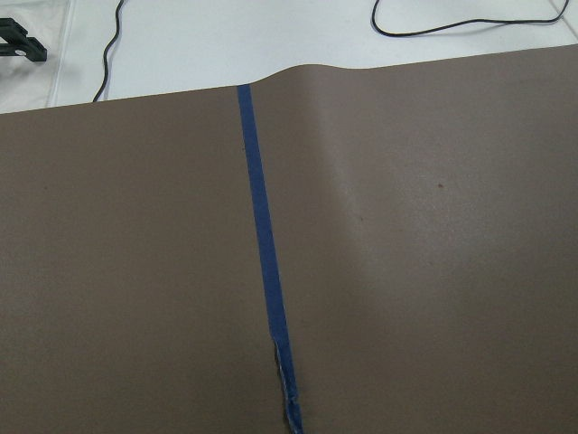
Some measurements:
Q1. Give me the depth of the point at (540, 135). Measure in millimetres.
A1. I'd say 305 millimetres.

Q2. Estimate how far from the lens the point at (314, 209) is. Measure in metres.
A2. About 0.277 metres.

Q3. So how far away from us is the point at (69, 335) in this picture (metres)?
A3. I'd say 0.241 metres.

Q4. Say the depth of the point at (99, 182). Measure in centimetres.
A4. 29.2 centimetres.

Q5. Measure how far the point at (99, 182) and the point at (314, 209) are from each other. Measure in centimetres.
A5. My estimate is 15.0 centimetres.

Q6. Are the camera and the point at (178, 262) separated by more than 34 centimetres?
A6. No.

